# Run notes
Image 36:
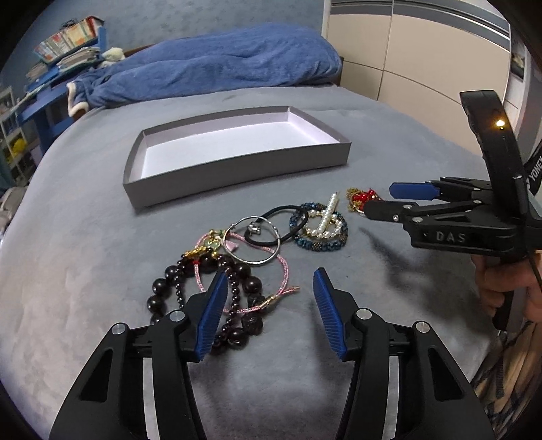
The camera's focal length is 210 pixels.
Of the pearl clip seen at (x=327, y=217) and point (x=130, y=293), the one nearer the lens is point (x=130, y=293).
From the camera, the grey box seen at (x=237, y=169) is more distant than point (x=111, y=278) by 7.7 cm.
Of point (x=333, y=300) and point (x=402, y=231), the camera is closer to point (x=333, y=300).
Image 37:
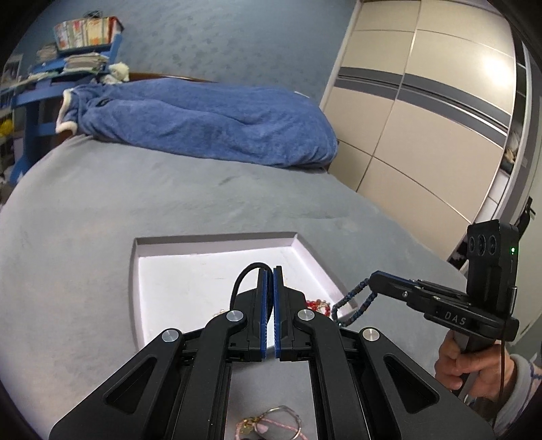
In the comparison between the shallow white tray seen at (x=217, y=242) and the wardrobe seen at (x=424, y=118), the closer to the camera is the shallow white tray.
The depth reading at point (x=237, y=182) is 63.1 cm.
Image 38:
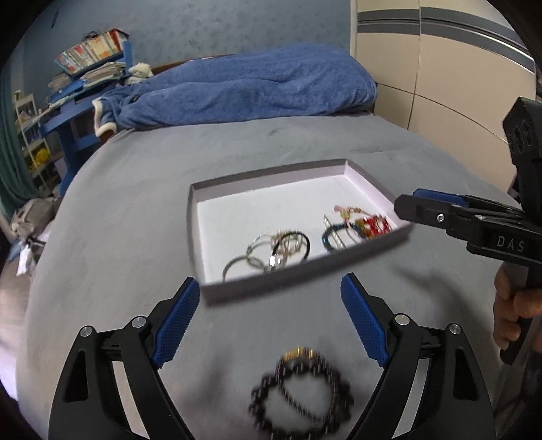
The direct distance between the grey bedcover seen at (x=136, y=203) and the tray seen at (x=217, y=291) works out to 27.5 cm.
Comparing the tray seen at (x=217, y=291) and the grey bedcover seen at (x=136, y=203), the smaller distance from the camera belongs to the tray.
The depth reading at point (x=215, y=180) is 32.0 cm.
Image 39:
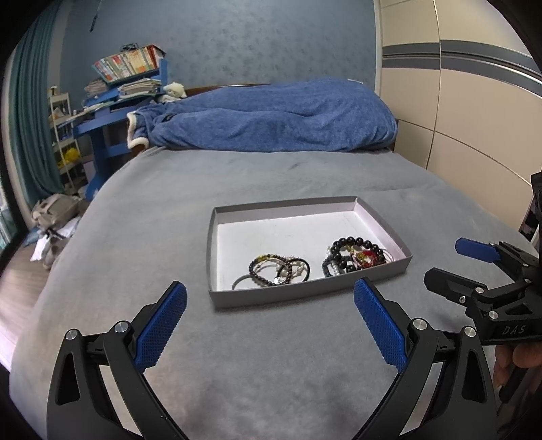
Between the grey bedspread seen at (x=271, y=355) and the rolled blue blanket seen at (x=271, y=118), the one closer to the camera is the grey bedspread.
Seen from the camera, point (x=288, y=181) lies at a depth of 56.8 cm.
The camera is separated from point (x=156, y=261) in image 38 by 24.0 cm.
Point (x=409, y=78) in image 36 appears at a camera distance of 88.4 cm.
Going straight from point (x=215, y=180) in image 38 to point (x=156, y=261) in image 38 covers 15.4 cm.
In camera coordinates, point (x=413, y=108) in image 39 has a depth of 119.1 cm.
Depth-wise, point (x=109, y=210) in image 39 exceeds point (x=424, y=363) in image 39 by 37.0 cm.
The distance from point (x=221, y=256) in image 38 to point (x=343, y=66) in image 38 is 106.3 cm.
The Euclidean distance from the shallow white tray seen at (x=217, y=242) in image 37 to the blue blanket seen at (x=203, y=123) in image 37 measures 67.4 cm.
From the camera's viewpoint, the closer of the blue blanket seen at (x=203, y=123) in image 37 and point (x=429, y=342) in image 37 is point (x=429, y=342) in image 37.
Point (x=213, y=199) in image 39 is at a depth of 47.8 cm.
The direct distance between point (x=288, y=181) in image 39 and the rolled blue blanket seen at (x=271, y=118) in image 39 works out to 50.7 cm.
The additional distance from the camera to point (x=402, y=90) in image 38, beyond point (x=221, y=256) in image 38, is 84.3 cm.
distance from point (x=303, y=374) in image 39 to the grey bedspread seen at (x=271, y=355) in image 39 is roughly 4.0 cm
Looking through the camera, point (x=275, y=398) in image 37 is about 16.5 cm away.
